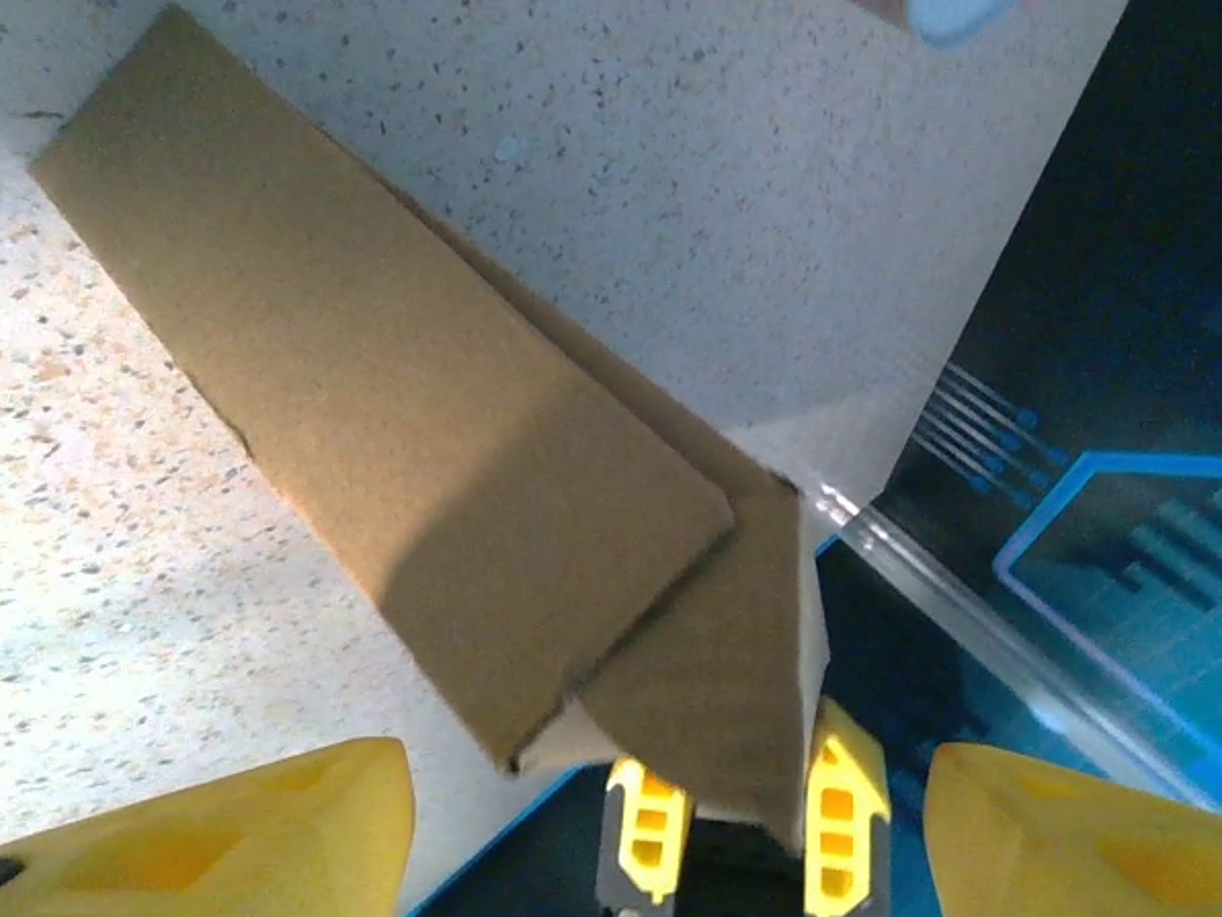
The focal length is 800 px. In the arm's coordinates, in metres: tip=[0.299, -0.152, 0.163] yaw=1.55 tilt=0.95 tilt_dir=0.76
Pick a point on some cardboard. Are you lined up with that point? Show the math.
Cardboard: at (562, 542)
Spot straight below the gripper: (93, 156)
Gap right in the image ≈ 0.009 m
Gap up in the image ≈ 0.013 m, after correcting for the viewing angle (in raw pixels, the point is below the landing spot)
Image right, in the arm's axes = (cos(yaw), sin(yaw)) = (cos(1.55), sin(1.55)) = (0.021, 1.000)
Image up, in the arm's axes = (-sin(yaw), cos(yaw)) = (-1.000, 0.021)
Move = gap right × image right + gap up × image up = 0.009 × (0.021, 1.000) + 0.013 × (-1.000, 0.021) = (-0.013, 0.009) m
New position = tip + move = (0.299, -0.152) + (-0.013, 0.009) = (0.286, -0.143) m
Distance to move = √((-0.013)² + 0.009²) = 0.016 m
Lined up (within 0.02 m)? 0.016 < 0.02, so yes
